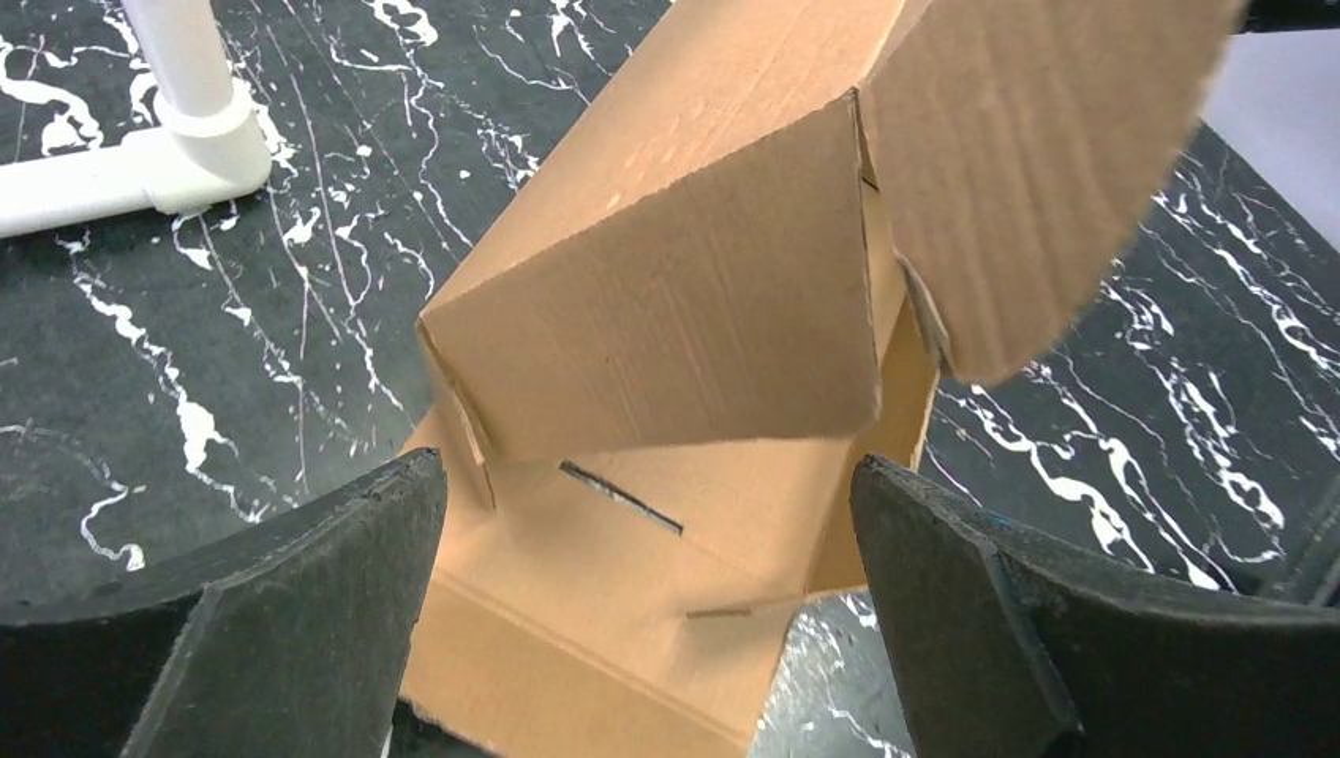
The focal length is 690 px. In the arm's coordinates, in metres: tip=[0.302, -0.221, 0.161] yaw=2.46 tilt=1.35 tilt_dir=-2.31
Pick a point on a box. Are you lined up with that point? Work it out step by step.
Box: at (820, 220)
Where the gripper would land if lowered vertically: (559, 586)
Offset right in the image ≈ 0.015 m
Offset up in the image ≈ 0.023 m
Image right, in the arm's axes = (cos(yaw), sin(yaw)) = (cos(2.46), sin(2.46)) = (-0.777, 0.630)
Image up, in the arm's axes = (-sin(yaw), cos(yaw)) = (-0.630, -0.777)
Move = offset right · image right + offset up · image up = 0.015 · (-0.777, 0.630) + 0.023 · (-0.630, -0.777) = (-0.026, -0.008) m
Target = tip + move = (0.302, -0.221) + (-0.026, -0.008) = (0.276, -0.229) m
Length of the move = √((-0.026)² + (-0.008)²) = 0.027 m
Lined up (within 0.02 m)? 0.027 ≥ 0.02, so no
